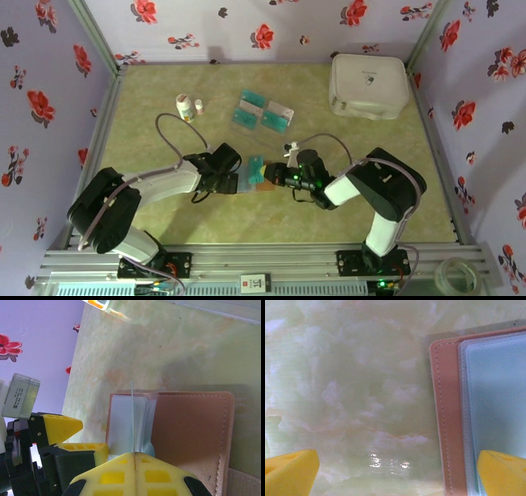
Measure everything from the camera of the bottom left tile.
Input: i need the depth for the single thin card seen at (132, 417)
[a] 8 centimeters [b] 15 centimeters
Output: b
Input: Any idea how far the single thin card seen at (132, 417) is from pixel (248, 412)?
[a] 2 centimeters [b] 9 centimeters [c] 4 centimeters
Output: b
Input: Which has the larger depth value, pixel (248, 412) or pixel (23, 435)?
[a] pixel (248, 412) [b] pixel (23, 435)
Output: b
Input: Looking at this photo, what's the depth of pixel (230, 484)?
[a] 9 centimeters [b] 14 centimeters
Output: a
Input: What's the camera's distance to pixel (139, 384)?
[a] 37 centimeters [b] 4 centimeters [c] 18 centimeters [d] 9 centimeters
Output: c
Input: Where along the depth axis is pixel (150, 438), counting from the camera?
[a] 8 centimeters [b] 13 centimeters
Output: b
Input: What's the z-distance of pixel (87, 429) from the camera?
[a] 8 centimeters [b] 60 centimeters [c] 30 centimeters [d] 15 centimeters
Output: c
